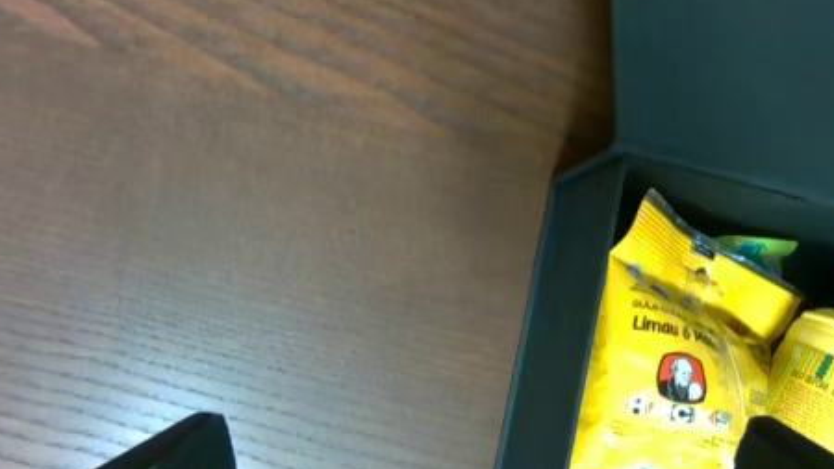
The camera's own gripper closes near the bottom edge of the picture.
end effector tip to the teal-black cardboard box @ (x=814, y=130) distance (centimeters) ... 21.3
